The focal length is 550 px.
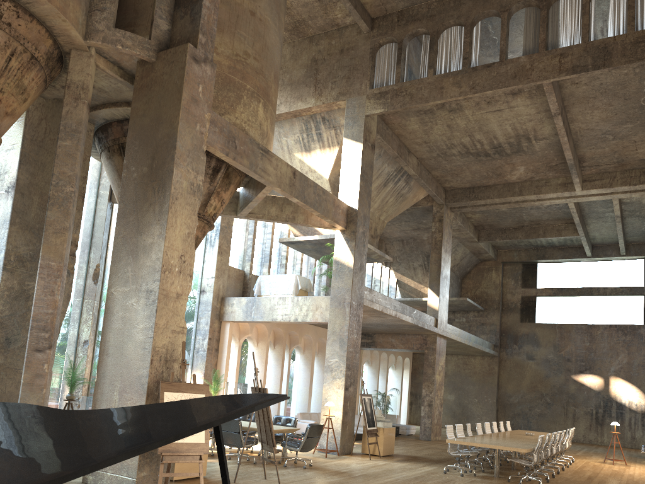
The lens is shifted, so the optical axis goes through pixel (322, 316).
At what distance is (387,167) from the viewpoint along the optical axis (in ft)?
59.6

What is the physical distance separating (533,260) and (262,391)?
22.6 m

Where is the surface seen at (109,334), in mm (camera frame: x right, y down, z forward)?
(-3094, 254, 8056)

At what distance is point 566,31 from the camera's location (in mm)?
12600

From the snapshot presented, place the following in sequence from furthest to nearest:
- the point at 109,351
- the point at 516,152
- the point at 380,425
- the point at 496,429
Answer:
the point at 380,425, the point at 516,152, the point at 496,429, the point at 109,351

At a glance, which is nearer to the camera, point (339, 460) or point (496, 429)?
point (339, 460)

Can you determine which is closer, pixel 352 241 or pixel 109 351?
pixel 109 351

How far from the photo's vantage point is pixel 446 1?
13.9 m

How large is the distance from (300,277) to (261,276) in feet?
4.27

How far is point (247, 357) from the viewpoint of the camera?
55.6m

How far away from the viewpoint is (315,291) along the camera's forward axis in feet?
209

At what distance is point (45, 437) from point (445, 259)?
67.7 feet

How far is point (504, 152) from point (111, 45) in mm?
12853

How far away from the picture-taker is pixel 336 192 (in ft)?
56.2

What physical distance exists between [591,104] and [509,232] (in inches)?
429

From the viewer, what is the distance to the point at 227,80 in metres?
10.5

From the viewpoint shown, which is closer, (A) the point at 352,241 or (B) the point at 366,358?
(A) the point at 352,241

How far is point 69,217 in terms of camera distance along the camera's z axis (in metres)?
8.06

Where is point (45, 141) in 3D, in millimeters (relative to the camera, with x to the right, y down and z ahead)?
(-4988, -3152, 9952)

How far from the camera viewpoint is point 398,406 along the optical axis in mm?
28005

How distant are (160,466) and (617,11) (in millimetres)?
13107

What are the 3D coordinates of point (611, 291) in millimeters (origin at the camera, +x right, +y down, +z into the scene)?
(13694, -1202, 26190)

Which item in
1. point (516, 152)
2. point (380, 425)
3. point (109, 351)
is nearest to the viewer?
point (109, 351)
